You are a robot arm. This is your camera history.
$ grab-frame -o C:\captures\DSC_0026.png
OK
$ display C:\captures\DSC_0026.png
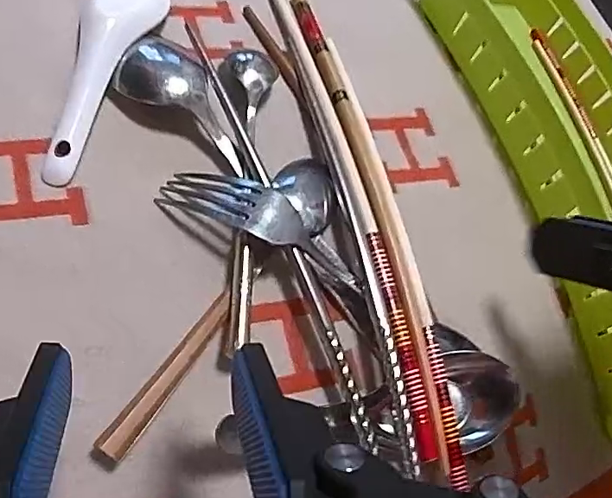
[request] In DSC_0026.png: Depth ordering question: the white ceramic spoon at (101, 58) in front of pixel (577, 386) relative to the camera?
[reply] Yep.
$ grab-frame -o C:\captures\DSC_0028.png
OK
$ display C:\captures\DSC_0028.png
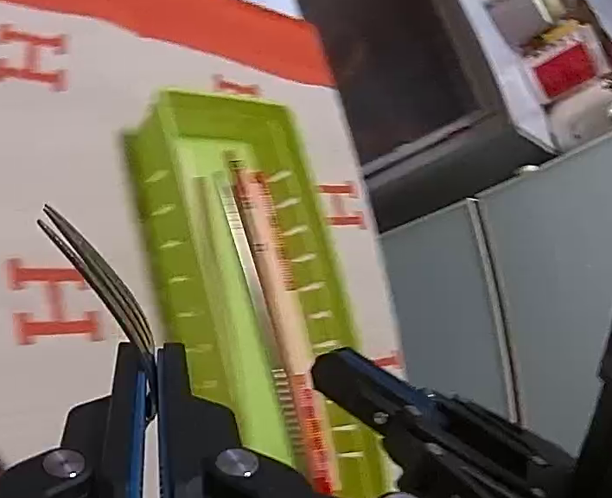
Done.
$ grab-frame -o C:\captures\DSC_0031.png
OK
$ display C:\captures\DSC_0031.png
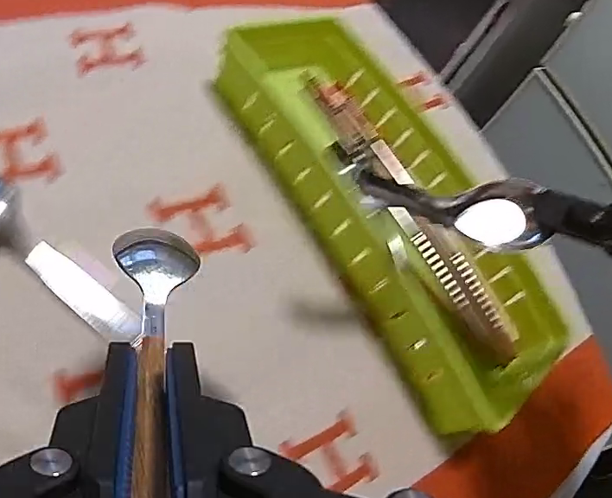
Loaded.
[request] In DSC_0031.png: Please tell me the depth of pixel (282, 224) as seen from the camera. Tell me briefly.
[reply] Somewhere near 326 millimeters.
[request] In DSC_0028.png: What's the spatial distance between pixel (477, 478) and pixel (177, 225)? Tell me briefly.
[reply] Best guess: 206 millimeters.
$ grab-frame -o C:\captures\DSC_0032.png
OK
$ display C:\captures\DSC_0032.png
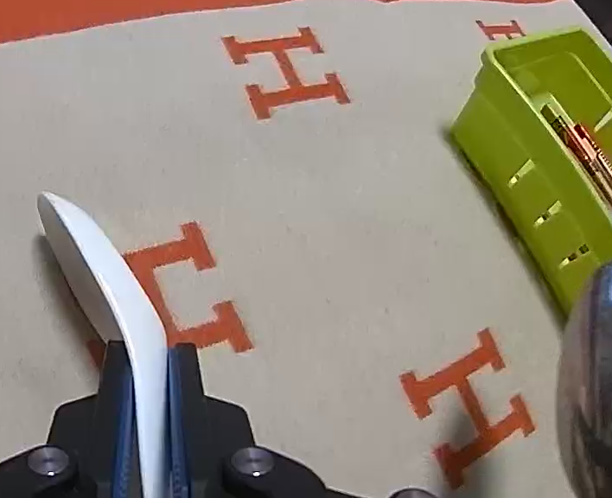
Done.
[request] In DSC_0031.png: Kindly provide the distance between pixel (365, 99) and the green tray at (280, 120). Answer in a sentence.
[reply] They're about 111 millimeters apart.
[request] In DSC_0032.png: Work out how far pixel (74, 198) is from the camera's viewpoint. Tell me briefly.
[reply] Close to 159 millimeters.
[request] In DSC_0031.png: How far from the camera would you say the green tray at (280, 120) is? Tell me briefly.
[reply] Somewhere near 323 millimeters.
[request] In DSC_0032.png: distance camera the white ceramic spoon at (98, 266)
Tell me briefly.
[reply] 129 millimeters, roughly.
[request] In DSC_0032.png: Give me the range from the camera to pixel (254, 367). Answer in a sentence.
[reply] It's roughly 158 millimeters from the lens.
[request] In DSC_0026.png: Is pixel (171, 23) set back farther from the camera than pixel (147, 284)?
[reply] Yep.
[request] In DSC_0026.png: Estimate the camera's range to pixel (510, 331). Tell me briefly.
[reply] 240 millimeters from the camera.
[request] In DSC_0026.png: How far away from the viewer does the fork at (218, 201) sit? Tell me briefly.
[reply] 199 millimeters from the camera.
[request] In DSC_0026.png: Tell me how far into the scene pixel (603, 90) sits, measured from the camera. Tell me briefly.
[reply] Somewhere near 315 millimeters.
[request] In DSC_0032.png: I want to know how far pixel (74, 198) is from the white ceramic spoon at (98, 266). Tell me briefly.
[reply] Estimated: 42 millimeters.
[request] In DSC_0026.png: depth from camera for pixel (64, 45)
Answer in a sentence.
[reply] The camera is 209 millimeters from pixel (64, 45).
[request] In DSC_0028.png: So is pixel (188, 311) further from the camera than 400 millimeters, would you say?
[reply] Nope.
